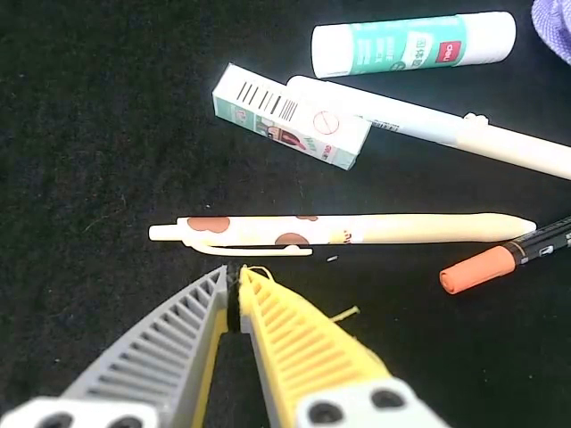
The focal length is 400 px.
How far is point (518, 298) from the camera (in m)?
0.16
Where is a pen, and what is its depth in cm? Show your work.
Pixel: (357, 228)
Edges: (149, 237), (533, 232)
Apparent span = sqrt((533 - 149)**2 + (237 - 232)**2) = 384 px
Real span ~ 15.1 cm
Depth = focal length * real span / apparent span = 400 * 15.1 / 384 = 15.7 cm
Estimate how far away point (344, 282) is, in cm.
15.8
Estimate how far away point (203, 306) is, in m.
0.12
